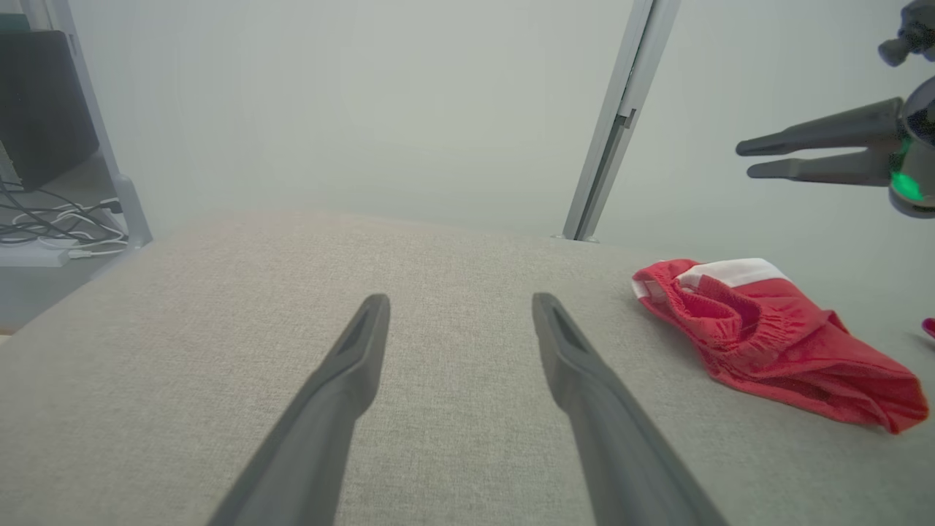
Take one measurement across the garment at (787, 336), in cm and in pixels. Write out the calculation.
Physical size ≈ 7.7 cm
Endpoints: (746, 392), (813, 302)
Size in pixels = √((813 - 746)² + (392 - 302)²) = 112 px
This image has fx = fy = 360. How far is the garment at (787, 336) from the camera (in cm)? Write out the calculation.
Depth = focal length × physical size / size in pixels = 360 × 7.7 / 112 = 24.8 cm
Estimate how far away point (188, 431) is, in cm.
18.3
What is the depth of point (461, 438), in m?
0.199
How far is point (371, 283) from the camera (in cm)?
30.7
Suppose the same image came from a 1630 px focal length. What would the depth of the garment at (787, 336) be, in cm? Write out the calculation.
Depth = focal length × physical size / size in pixels = 1630 × 7.7 / 112 = 112.1 cm
